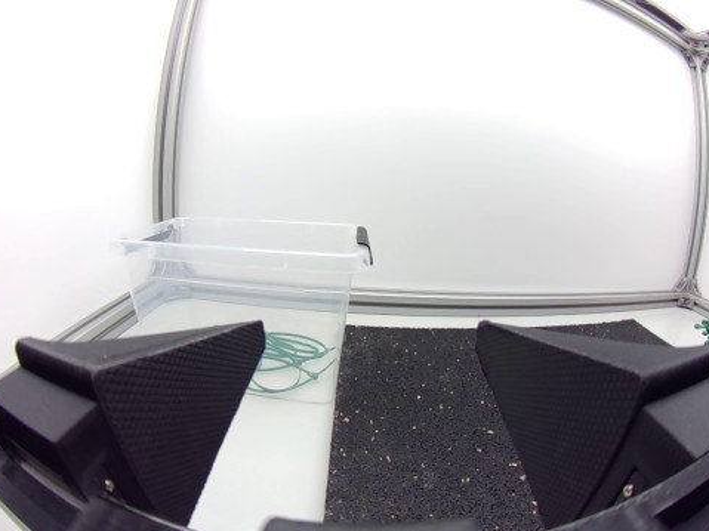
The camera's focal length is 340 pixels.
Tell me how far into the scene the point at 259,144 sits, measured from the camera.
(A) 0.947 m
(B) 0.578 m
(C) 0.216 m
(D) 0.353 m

(B)

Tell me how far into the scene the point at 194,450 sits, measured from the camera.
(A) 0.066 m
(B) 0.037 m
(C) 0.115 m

(A)

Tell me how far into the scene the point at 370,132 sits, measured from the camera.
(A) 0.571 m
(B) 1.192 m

(A)

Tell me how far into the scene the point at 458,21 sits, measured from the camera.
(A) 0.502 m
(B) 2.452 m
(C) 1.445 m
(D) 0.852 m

(A)

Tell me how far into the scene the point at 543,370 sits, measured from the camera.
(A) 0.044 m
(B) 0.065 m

(B)

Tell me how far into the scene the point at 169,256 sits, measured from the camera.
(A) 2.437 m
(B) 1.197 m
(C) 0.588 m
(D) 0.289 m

(D)

